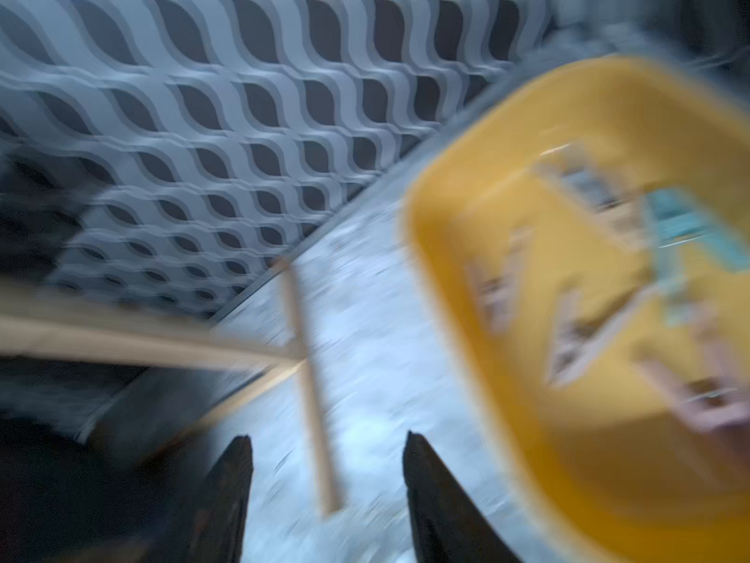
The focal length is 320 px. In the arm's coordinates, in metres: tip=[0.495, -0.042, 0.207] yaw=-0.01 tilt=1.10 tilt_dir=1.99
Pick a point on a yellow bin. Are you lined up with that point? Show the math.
Yellow bin: pixel (632, 491)
Where the gripper would land, going straight down: (334, 457)
Error right in the picture ≈ 0.067 m
Error up in the picture ≈ -0.014 m
Picture right, in the arm's axes = (cos(yaw), sin(yaw)) = (cos(-0.01), sin(-0.01)) = (1.000, -0.010)
Picture up, in the arm's axes = (-sin(yaw), cos(yaw)) = (0.010, 1.000)
Move = error right × picture right + error up × picture up = 0.067 × (1.000, -0.010) + (-0.014) × (0.010, 1.000) = (0.067, -0.015) m
Goal = tip + move = (0.495, -0.042) + (0.067, -0.015) = (0.562, -0.057) m
Distance to move = √(0.067² + (-0.015)²) = 0.069 m
Lined up (within 0.02 m)? 0.069 ≥ 0.02, so no
